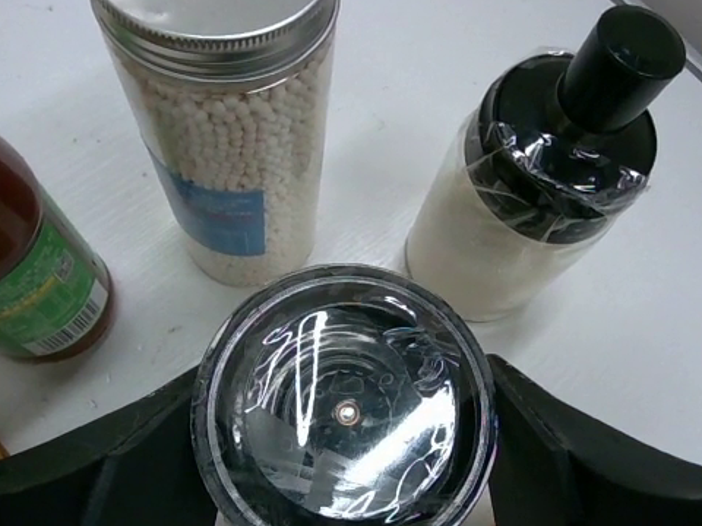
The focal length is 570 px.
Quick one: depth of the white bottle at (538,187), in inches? 6.5 inches
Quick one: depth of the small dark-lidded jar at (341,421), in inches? 4.3 inches
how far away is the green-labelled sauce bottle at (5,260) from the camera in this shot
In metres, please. 0.164 metres
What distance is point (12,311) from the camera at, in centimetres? 18.3 centimetres
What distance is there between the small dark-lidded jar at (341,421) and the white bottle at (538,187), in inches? 3.7 inches
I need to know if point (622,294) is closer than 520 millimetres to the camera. yes
